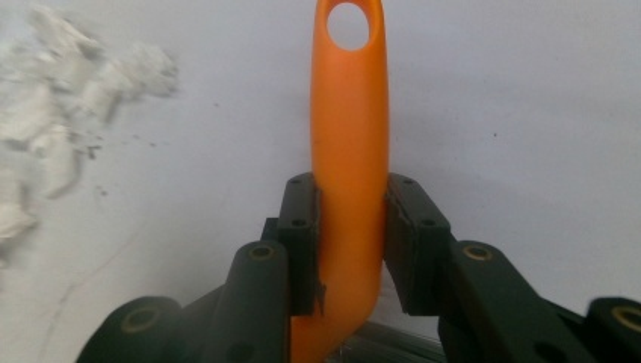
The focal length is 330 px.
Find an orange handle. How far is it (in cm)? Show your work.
Location: (349, 111)
Endpoints: (316, 179), (386, 185)
Size in the image = sqrt((386 - 316)**2 + (185 - 179)**2) = 70 px
Actual size ~ 1.9 cm
Depth = focal length * actual size / size in the image = 330 * 1.9 / 70 = 9.0 cm
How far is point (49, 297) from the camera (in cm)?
13.1
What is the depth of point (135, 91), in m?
0.169
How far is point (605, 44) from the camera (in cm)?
17.6
